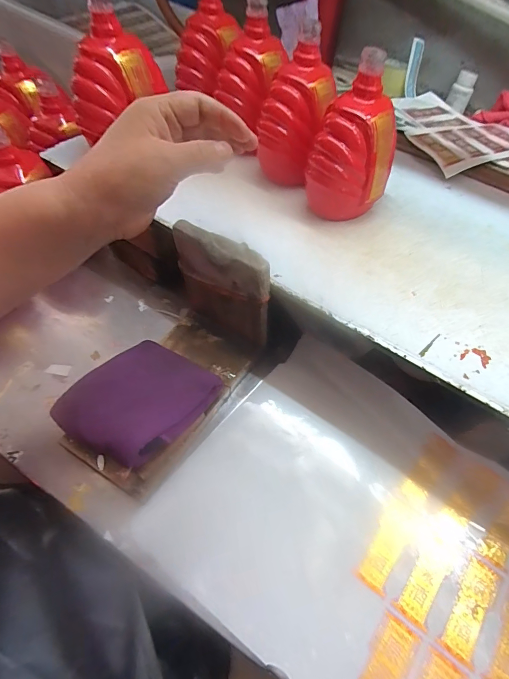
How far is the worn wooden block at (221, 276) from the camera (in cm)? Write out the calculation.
Edge pixels: (176, 222), (263, 347)
True size ≈ 18.8 cm
Size in pixels = √((263 − 176)² + (347 − 222)²) = 152 px
Focal length ≈ 370 px
Distance = focal length × true size / size in pixels = 370 × 18.8 / 152 = 45.8 cm
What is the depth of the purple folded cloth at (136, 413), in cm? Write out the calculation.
Edge pixels: (83, 447), (190, 360)
True size ≈ 14.9 cm
Size in pixels = √((190 − 83)² + (447 − 360)²) = 138 px
Distance = focal length × true size / size in pixels = 370 × 14.9 / 138 = 39.9 cm
